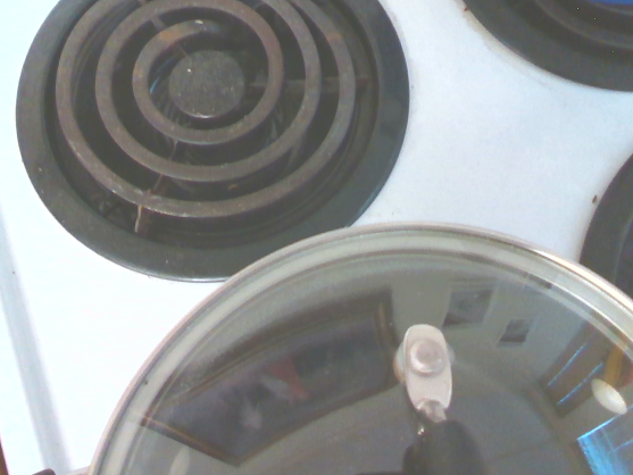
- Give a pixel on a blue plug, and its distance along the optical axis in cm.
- I'd need a view that shows the blue plug, and this one doesn't.
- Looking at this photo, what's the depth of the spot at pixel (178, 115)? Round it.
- The spot at pixel (178, 115) lies at roughly 32 cm from the camera.
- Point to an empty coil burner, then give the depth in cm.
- (210, 106), 31 cm
